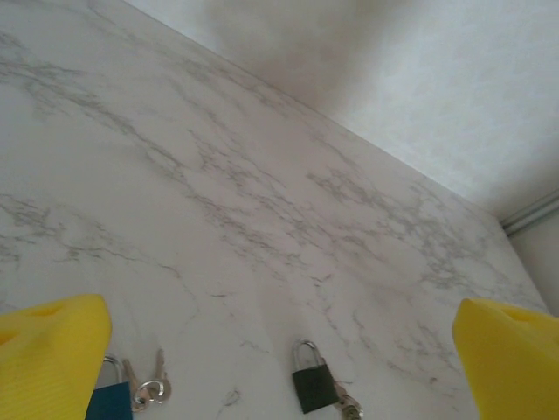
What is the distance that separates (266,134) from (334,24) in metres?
0.178

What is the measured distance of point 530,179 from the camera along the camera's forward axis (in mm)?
691

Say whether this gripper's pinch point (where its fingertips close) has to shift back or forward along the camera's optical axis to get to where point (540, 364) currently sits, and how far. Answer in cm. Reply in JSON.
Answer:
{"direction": "back", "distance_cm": 3.0}

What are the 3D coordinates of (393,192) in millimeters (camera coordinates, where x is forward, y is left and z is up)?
(545, -184, 26)

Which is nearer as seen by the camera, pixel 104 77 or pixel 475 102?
pixel 104 77

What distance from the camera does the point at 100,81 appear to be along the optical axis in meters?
0.325

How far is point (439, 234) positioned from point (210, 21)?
46.8cm

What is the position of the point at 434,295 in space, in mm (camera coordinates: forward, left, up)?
(437, -201, -111)

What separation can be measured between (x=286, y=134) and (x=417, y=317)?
0.916ft

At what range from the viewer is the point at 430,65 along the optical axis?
50.1 cm

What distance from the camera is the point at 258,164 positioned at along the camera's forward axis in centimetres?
38.8

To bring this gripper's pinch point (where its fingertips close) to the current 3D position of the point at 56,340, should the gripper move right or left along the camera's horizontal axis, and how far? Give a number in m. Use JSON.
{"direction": "left", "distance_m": 0.050}

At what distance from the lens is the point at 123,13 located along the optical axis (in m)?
0.412

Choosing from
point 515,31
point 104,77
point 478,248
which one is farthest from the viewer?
point 478,248

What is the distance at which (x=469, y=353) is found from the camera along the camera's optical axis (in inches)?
3.48

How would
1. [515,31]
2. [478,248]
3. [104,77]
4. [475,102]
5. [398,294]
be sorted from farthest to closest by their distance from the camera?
[478,248]
[475,102]
[515,31]
[398,294]
[104,77]

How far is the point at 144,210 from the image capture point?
0.887ft

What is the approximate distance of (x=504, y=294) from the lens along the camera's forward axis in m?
0.560

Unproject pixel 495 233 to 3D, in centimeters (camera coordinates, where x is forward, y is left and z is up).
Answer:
(71.3, -45.7, -5.2)

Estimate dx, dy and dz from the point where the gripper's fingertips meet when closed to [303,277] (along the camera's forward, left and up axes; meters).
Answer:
(0.229, -0.023, -0.036)

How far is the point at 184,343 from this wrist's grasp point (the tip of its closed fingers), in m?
0.159

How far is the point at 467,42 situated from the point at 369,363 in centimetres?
44.9

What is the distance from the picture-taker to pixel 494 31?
0.465 metres

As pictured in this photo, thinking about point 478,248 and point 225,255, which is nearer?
point 225,255

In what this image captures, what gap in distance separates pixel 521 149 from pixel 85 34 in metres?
0.711

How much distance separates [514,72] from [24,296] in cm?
64.6

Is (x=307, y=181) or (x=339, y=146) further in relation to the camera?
(x=339, y=146)
